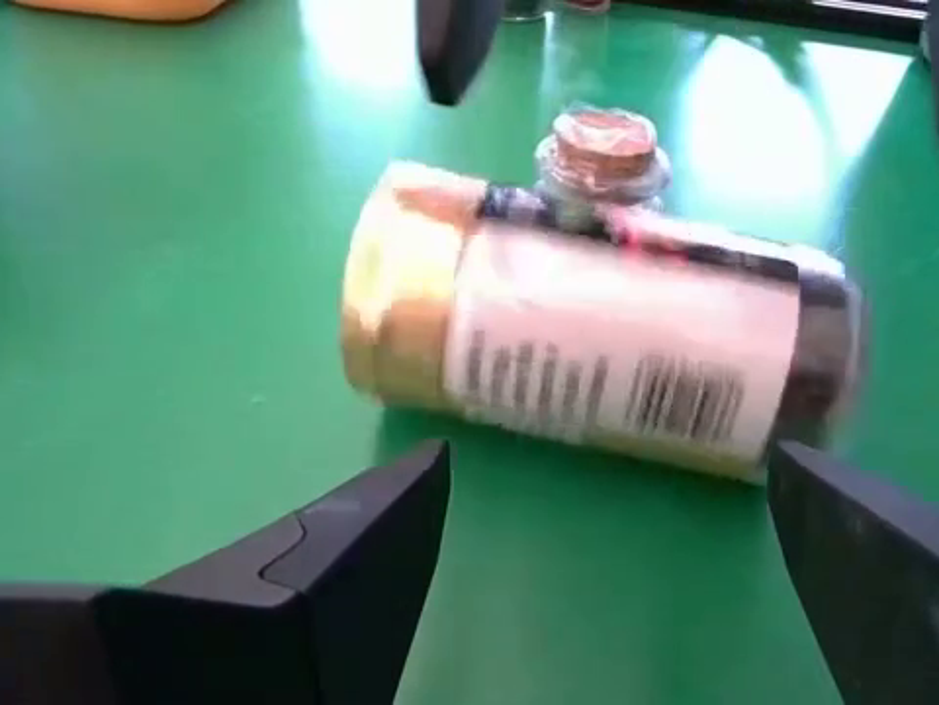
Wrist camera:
Q: Question for the scene: gripper goes 1.8 inches ahead in its facing direction — is the wide spice jar at x=599, y=335 still beyond it? (yes/no)
A: no
Q: In the approach direction, what's the distance between the fingertips and the tan lid at x=398, y=290? Report lengths in inches.
A: 1.3
Q: left or right to line up w/ the tan lid at x=398, y=290?
A: left
Q: How far in front of the tool tip does the tiny jar at x=601, y=159 sit along the approach axis, ignoring sideways offset? Report lengths in inches.
A: 1.8
Q: Tell me whether the hand should shift up or down, as the wrist camera sees it, to point at the wide spice jar at x=599, y=335.
A: up
Q: Up or down in the image to point at the tiny jar at x=601, y=159?
A: up
Q: Is it an upward or downward move in the gripper's image to point at the tan lid at x=398, y=290?
A: up
